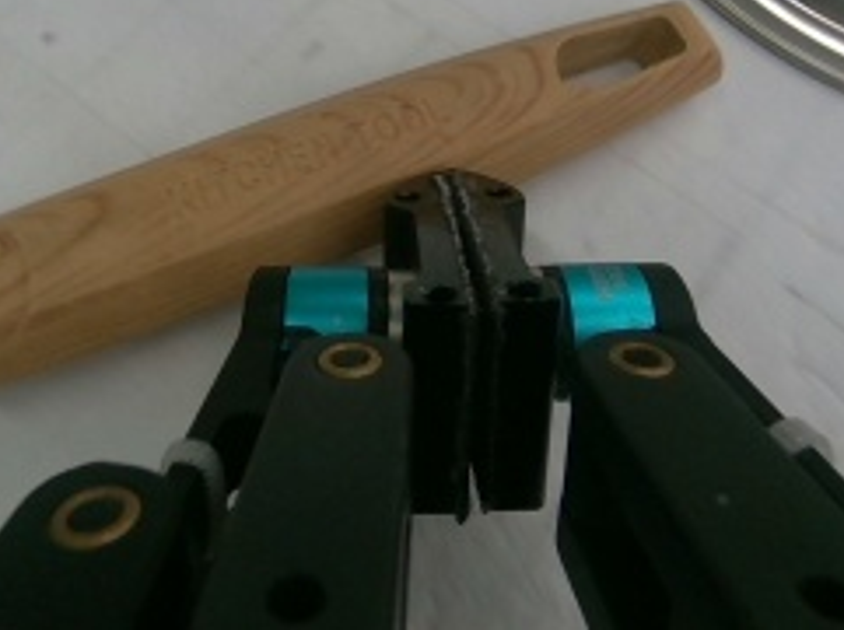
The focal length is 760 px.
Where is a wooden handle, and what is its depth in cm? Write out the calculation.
Position in the image: (71, 274)
Opposite edges: (287, 114), (339, 256)
Size in pixels = √((339 - 287)² + (256 - 114)²) = 151 px
Actual size ≈ 1.8 cm
Distance from the camera = focal length · actual size / size in pixels = 760 · 1.8 / 151 = 9.1 cm
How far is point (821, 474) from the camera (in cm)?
6.0
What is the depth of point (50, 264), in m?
0.094
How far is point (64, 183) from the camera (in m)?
0.115
